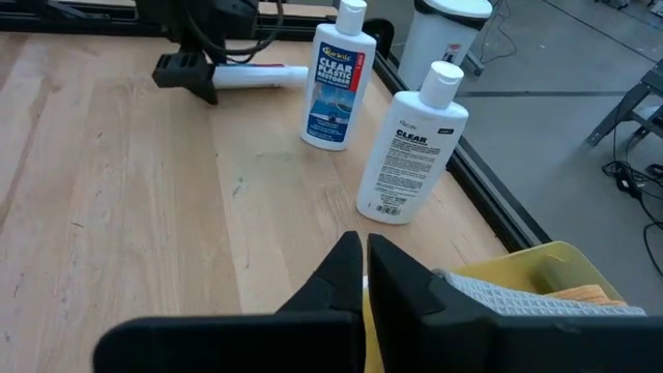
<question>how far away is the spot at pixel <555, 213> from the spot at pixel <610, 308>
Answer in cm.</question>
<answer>177.7 centimeters.</answer>
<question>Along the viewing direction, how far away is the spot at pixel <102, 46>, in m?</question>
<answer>0.517 meters.</answer>
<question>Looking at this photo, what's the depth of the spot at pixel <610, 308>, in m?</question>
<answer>0.262 meters.</answer>
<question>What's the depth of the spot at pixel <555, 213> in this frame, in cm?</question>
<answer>175.7 centimeters.</answer>
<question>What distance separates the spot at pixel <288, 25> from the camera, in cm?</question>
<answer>65.5 centimeters.</answer>
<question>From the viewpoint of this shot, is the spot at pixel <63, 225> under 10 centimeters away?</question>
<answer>No.</answer>
